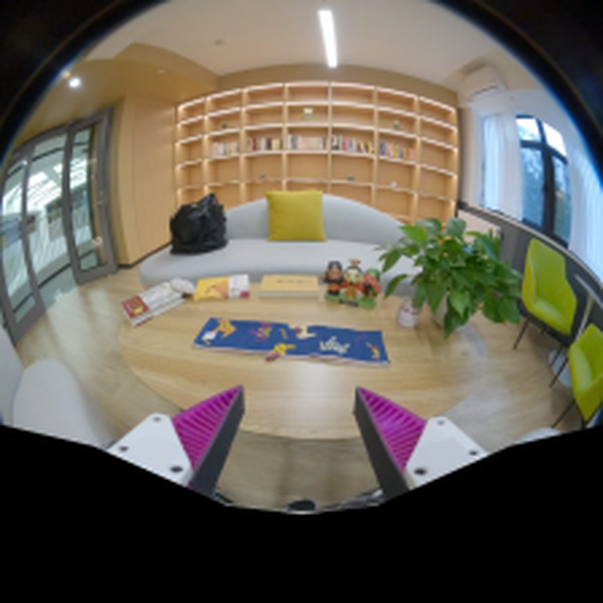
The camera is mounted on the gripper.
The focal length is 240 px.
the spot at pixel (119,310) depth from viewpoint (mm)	1477
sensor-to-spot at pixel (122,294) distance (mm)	1688
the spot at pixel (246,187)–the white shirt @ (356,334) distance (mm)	White shirt not visible
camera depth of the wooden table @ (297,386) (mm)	470
